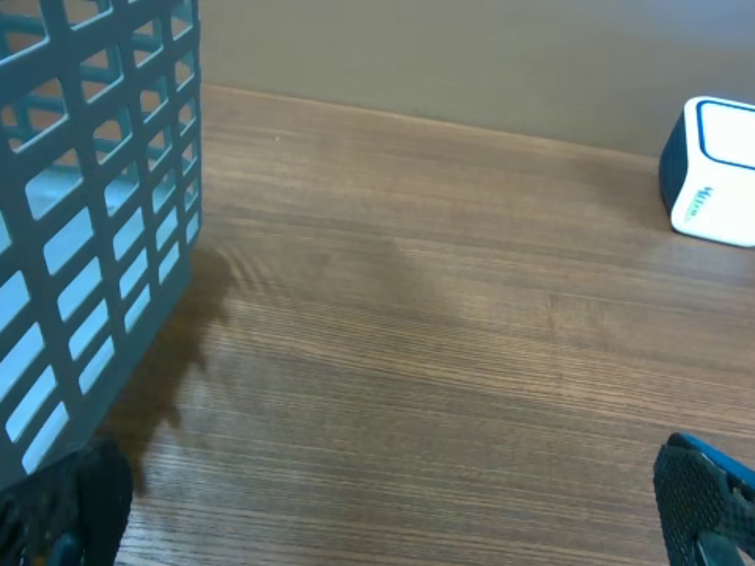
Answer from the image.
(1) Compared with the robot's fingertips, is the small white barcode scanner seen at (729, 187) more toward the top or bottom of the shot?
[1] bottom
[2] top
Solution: [2] top
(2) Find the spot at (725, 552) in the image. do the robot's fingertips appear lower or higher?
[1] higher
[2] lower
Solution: [1] higher
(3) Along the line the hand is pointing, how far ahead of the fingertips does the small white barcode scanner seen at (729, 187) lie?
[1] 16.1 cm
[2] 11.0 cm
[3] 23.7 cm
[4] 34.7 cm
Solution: [4] 34.7 cm
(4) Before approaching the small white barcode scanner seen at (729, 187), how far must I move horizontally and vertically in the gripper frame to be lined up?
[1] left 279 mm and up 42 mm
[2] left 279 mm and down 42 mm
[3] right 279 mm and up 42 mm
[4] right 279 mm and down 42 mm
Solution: [4] right 279 mm and down 42 mm
